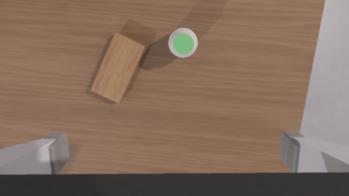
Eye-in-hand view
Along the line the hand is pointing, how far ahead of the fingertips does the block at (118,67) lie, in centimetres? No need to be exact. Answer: Close to 32 cm.
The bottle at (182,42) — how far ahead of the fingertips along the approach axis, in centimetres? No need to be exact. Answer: Still 25 cm.
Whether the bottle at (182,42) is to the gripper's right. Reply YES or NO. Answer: YES.
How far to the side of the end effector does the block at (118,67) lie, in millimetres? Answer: 97 mm left, more or less.
